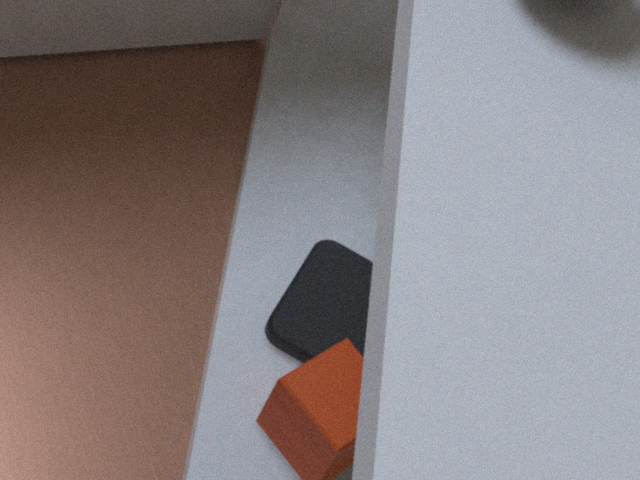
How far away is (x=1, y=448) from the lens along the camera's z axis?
1.658 feet

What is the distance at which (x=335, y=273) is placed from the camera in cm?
58.2

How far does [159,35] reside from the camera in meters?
0.66

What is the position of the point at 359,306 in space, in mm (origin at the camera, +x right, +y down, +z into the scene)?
(19, 31, 575)

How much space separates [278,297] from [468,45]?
29.1cm

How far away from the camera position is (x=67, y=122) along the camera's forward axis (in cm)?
61.7

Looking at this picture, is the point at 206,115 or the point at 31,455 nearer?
the point at 31,455

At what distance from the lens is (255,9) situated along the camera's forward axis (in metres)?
0.67

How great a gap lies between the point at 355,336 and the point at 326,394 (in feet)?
0.21

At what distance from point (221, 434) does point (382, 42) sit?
10.14 inches

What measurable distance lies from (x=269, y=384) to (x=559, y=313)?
0.30 metres

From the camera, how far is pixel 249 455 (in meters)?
0.52

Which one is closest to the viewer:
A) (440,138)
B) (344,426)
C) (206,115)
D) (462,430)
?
(462,430)

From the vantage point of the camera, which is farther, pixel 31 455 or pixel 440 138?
pixel 31 455

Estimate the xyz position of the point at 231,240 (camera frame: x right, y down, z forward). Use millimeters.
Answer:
(-43, 0, 590)

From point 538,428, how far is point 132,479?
309mm

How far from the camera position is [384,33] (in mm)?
671

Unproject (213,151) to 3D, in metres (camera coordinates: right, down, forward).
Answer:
(-0.055, -0.046, 0.635)

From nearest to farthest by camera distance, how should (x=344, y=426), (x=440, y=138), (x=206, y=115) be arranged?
(x=440, y=138) < (x=344, y=426) < (x=206, y=115)

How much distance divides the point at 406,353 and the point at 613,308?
5.2 cm

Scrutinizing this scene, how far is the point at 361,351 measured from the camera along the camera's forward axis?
56.0cm

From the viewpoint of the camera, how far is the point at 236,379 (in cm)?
54.1
